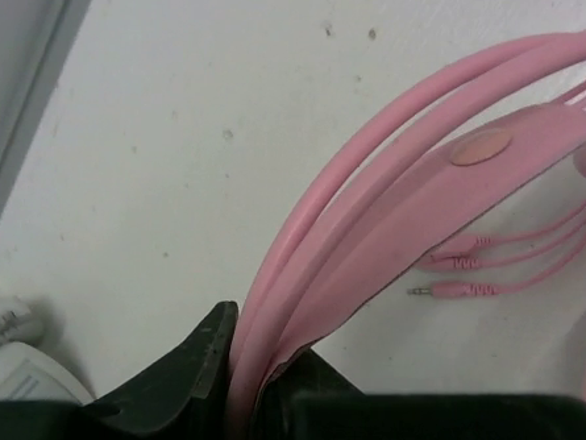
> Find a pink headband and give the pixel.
(x=373, y=233)
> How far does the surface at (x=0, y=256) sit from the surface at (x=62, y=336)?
4.0 in
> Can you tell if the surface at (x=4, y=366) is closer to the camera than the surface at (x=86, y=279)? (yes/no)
yes
